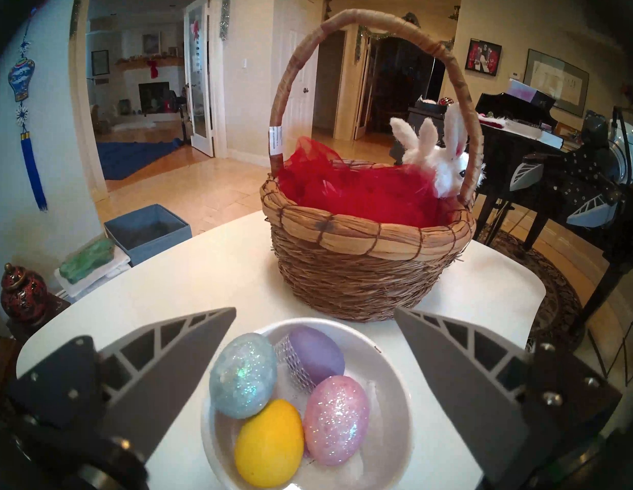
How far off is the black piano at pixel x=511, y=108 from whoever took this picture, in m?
The camera is 1.208 m from the black piano at pixel x=511, y=108.
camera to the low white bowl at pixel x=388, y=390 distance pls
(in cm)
Estimated at 17.7 cm.
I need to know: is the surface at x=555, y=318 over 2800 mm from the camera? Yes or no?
No.
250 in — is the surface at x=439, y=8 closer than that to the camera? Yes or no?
Yes.
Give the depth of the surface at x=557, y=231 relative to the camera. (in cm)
Around 209.9 cm.
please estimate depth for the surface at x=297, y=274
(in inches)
That's 10.3 in.
